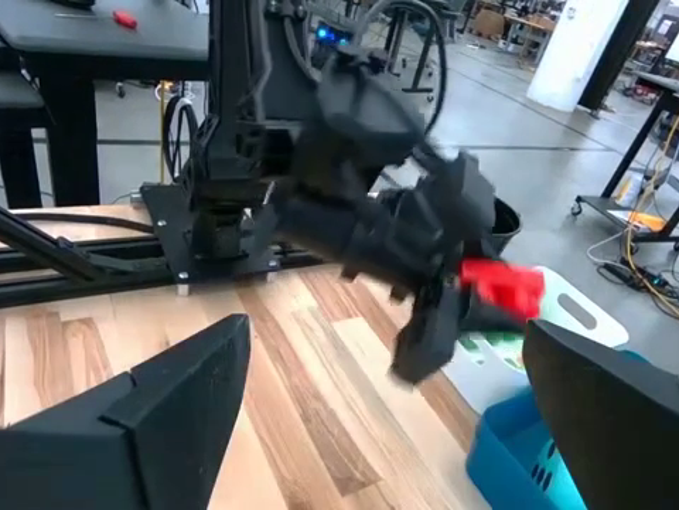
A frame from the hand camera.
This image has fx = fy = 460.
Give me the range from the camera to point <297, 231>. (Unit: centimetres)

31.5 cm.

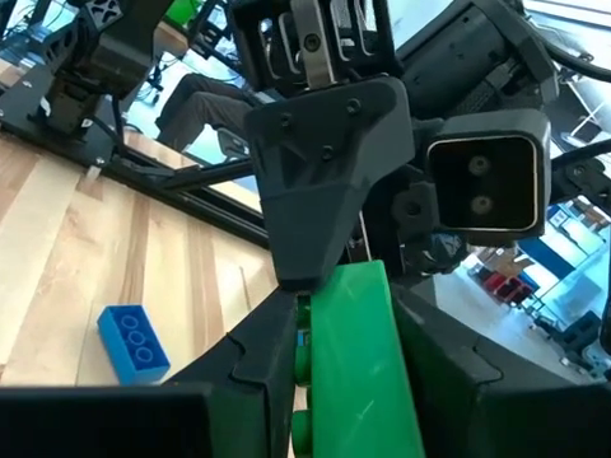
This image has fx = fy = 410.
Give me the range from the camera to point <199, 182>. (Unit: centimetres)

56.0 cm.

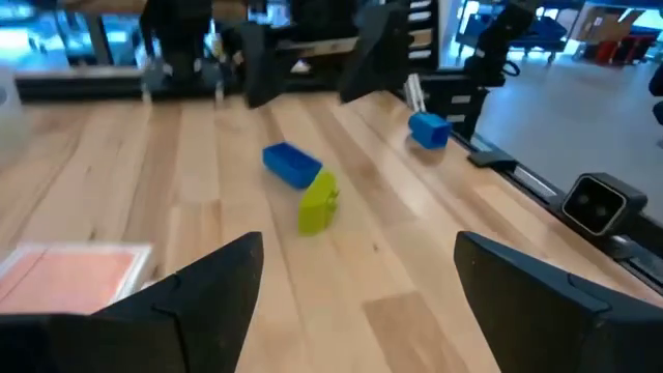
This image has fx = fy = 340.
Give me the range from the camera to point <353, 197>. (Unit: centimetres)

34.3 cm.

